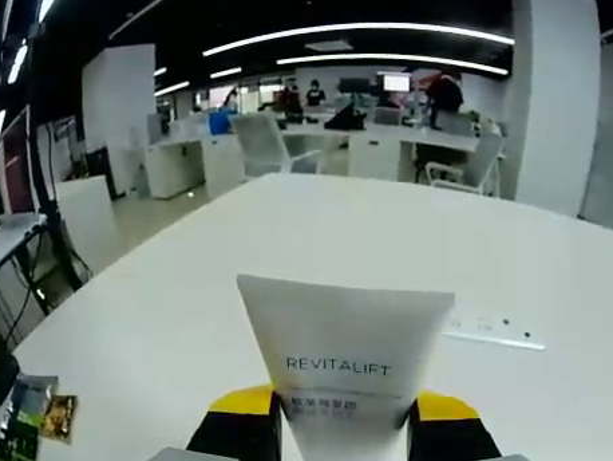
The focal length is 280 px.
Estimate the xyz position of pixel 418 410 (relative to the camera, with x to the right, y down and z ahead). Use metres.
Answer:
(0.037, 0.060, 0.076)

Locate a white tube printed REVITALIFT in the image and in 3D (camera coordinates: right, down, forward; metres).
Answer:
(344, 361), at (0.010, 0.037, 0.074)

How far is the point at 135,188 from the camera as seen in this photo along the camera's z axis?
144.35 inches

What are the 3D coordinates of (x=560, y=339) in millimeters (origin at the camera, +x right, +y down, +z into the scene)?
(318, 130, 231)

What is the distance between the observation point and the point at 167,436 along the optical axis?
18.4cm

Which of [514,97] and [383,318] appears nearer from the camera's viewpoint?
[383,318]

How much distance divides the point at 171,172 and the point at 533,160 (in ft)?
12.46

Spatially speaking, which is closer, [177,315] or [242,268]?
[177,315]

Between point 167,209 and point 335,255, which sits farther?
point 167,209

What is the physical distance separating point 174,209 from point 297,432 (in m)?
3.15

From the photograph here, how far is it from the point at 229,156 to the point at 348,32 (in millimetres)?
3706

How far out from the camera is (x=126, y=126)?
3385mm

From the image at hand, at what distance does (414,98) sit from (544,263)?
4428 mm

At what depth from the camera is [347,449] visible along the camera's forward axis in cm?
8.6

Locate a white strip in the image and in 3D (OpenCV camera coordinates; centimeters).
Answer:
[494,330], at (22.5, 11.7, 27.1)

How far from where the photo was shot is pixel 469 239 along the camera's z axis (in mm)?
486

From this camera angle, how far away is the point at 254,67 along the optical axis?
507.3 centimetres

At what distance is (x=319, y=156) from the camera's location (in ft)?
6.24

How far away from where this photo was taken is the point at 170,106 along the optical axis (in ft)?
15.29
